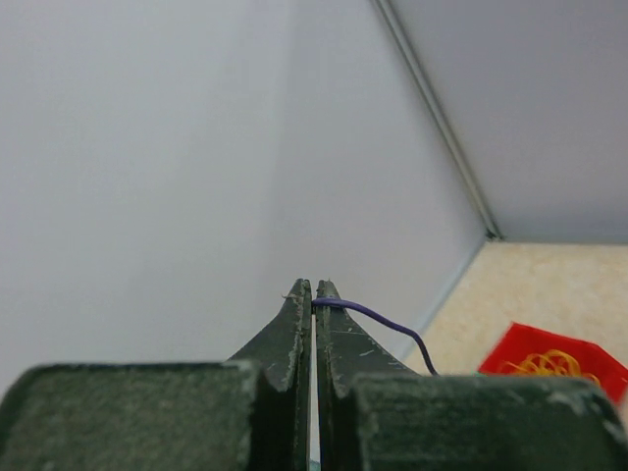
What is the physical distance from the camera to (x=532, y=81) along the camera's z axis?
0.825 m

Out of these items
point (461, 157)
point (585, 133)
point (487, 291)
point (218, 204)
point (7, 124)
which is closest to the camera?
point (7, 124)

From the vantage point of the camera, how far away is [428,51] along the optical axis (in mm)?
929

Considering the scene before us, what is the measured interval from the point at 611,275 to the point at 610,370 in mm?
259

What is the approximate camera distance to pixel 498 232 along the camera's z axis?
3.736 feet

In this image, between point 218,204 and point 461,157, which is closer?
point 218,204

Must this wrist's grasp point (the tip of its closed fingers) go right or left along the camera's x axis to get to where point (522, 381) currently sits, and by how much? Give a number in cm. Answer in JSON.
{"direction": "right", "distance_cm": 1.6}

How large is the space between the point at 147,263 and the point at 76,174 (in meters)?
0.163

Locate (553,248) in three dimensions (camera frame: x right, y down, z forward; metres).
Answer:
(0.543, 0.030, 0.952)

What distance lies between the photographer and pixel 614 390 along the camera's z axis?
61.3 centimetres

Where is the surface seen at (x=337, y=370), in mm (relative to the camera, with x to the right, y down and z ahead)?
(4, 23, 74)

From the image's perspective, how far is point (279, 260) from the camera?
78.5 cm

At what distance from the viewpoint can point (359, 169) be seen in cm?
89.3

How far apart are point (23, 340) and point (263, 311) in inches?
14.24

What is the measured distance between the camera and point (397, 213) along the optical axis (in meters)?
0.957

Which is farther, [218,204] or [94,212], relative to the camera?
[218,204]

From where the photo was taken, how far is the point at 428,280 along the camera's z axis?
3.329ft

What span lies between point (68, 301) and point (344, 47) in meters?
0.688

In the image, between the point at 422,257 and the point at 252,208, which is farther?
the point at 422,257

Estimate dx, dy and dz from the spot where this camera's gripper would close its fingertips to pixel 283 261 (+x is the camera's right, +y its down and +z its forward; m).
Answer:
(-0.058, 0.029, 0.641)

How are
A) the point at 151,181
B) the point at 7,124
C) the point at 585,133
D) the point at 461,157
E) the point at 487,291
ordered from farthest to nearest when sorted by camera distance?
the point at 461,157 → the point at 487,291 → the point at 585,133 → the point at 151,181 → the point at 7,124

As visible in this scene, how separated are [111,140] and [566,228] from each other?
0.979 metres

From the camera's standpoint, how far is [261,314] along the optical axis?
0.764 meters

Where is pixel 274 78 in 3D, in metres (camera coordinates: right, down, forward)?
(-0.073, -0.289, 0.777)

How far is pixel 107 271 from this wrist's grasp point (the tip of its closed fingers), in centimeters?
56.3

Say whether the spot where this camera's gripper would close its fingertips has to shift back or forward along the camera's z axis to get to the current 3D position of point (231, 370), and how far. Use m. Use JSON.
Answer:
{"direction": "back", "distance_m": 0.116}

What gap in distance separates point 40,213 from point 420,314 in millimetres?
786
